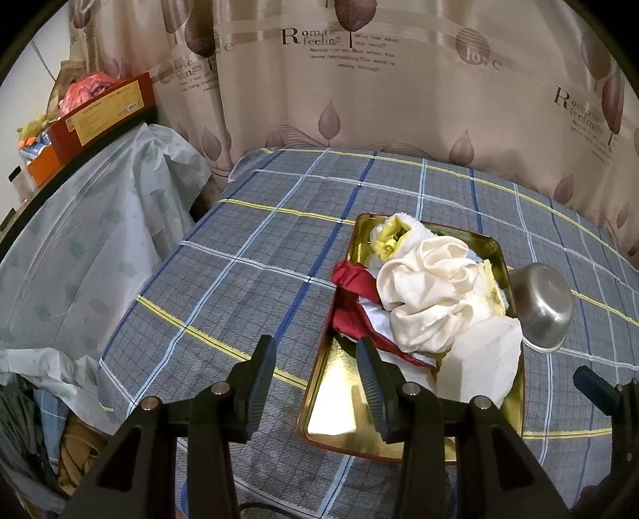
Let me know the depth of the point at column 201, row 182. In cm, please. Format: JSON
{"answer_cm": 73}
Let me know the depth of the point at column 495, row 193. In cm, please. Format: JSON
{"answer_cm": 36}
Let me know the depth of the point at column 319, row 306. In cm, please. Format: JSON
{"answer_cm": 25}
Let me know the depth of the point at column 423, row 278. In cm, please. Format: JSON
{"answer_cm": 15}
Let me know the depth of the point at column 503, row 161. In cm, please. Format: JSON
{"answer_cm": 35}
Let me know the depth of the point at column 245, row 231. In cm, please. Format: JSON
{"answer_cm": 34}
